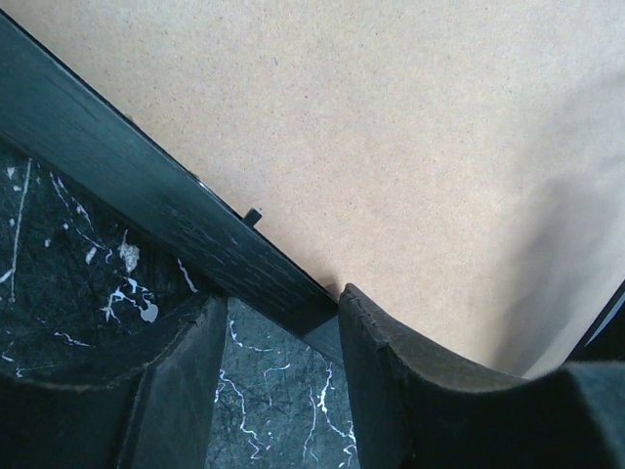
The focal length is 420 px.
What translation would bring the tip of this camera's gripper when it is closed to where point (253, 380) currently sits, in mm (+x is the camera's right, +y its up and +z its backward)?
(-13, -42, -26)

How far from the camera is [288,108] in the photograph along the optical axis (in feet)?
0.391

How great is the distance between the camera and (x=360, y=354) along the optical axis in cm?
10.2

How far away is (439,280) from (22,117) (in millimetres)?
168

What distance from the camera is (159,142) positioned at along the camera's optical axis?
0.338ft

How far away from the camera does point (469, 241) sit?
0.197 m

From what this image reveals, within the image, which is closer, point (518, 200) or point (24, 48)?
point (24, 48)

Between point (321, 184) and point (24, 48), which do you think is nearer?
point (24, 48)

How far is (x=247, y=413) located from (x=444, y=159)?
133mm

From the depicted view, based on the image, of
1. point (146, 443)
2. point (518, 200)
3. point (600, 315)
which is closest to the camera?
point (146, 443)

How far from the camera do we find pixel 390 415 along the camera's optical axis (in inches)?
2.91

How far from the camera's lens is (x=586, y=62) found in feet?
0.642

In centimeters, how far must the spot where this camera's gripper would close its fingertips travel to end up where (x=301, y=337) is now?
2.2

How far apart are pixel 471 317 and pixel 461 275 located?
34 mm

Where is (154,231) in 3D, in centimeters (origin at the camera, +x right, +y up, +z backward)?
(-4.2, 0.1, -10.9)

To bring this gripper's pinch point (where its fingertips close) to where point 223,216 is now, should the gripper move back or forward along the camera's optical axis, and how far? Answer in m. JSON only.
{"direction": "back", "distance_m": 0.032}

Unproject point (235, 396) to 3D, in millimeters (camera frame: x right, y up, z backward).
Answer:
(-32, -67, -172)

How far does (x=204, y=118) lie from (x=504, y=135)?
0.433 ft

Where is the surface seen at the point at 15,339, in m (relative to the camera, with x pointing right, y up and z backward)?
(-0.084, -0.030, -0.113)

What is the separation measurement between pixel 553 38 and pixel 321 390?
18.2cm

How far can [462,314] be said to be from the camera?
0.218m

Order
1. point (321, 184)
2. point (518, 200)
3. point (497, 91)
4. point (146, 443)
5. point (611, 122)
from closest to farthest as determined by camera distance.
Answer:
1. point (146, 443)
2. point (321, 184)
3. point (497, 91)
4. point (518, 200)
5. point (611, 122)

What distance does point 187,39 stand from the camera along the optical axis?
0.319 feet

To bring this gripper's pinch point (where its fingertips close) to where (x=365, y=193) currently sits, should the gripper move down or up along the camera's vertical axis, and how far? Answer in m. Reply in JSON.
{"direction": "up", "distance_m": 0.033}

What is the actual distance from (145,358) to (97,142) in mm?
50

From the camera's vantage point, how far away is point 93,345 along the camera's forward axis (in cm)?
12.8

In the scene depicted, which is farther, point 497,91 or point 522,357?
point 522,357
